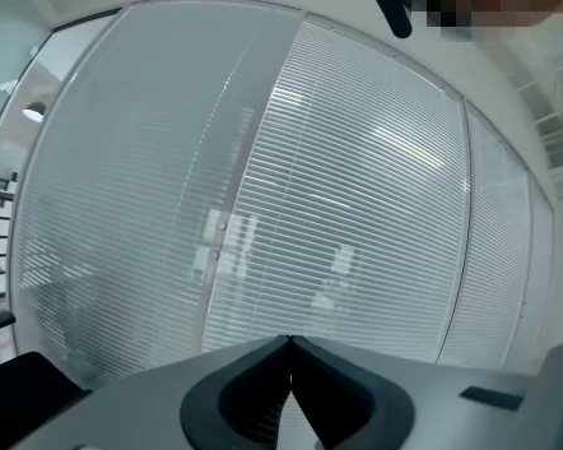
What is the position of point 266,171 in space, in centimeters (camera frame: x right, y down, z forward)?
(-5.0, -18.3, 64.6)

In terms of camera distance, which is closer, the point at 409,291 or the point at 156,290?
the point at 156,290

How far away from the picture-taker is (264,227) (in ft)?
2.049

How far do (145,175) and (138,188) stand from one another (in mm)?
51

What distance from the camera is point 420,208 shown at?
0.709 metres

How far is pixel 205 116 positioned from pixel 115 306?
75.7 cm

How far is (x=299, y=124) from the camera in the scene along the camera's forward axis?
2.238 ft

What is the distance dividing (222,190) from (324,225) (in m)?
0.361

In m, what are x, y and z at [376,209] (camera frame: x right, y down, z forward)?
(0.357, -0.062, 0.681)

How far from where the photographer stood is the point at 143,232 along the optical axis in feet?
1.864

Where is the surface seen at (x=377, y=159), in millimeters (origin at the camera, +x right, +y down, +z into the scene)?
(380, -265, 706)

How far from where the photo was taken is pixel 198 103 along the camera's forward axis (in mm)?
641

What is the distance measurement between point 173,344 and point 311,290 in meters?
0.517

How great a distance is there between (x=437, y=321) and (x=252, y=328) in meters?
0.825

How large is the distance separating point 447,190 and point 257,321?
101.3 cm

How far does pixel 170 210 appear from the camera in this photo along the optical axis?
1.932 ft

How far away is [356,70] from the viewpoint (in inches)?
29.65

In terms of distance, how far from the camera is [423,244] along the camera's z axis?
0.693 m

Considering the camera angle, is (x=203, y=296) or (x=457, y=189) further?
(x=457, y=189)

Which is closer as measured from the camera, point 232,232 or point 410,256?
point 232,232

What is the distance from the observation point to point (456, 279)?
0.701 metres
